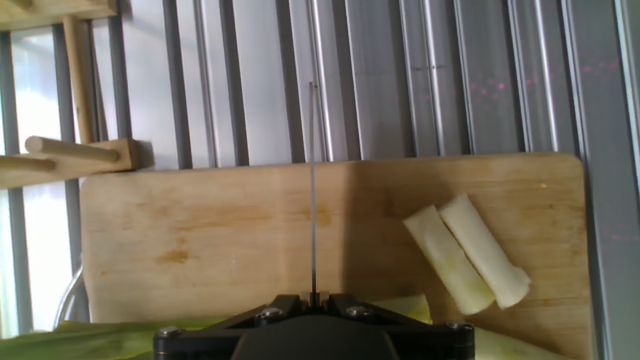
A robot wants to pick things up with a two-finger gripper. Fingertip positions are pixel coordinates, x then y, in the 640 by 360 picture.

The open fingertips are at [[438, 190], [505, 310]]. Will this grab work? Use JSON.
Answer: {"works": true}

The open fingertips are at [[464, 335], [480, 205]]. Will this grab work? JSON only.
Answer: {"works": false, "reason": "slips"}

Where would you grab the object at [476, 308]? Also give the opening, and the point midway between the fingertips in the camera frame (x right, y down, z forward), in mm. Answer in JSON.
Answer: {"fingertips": [[420, 281], [504, 228]], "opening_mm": 66, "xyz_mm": [92, 52, 299]}

